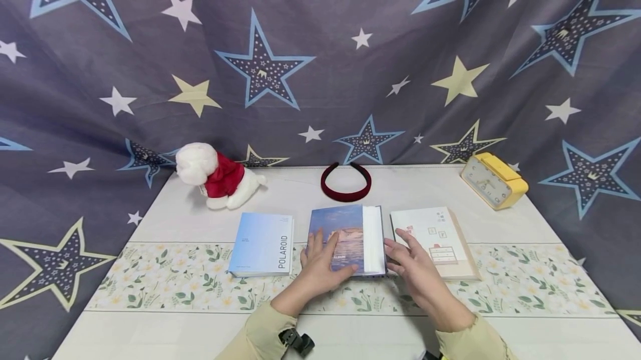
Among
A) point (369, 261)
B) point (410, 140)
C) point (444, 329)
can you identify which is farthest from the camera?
point (410, 140)

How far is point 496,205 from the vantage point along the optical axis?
603mm

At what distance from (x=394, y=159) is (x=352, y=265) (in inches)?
15.54

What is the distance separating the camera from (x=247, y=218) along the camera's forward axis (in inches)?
22.17

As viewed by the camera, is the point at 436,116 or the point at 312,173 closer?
the point at 436,116

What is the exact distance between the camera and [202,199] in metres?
0.671

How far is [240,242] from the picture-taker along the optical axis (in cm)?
52.0

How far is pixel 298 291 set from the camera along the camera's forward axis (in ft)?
1.275

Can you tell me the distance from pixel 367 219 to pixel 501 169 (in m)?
0.345

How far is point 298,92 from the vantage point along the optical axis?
1.650 ft

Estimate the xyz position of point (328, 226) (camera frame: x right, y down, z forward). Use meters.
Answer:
(0.004, 0.119, 0.552)

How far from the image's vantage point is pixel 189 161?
0.531 meters

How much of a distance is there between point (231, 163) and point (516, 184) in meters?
0.664

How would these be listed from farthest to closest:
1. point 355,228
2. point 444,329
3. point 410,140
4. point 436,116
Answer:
1. point 410,140
2. point 436,116
3. point 355,228
4. point 444,329

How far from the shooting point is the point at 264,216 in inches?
22.43

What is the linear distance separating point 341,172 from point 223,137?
342mm

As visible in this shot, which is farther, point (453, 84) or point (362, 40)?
point (453, 84)

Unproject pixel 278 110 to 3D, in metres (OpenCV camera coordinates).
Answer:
(-0.109, -0.174, 0.547)

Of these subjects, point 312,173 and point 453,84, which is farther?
point 312,173

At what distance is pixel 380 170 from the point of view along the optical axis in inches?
27.95

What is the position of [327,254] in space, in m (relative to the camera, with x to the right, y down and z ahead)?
(0.002, 0.154, 0.455)

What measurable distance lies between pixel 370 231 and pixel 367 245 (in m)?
0.035

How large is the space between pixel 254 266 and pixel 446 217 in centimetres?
43.7
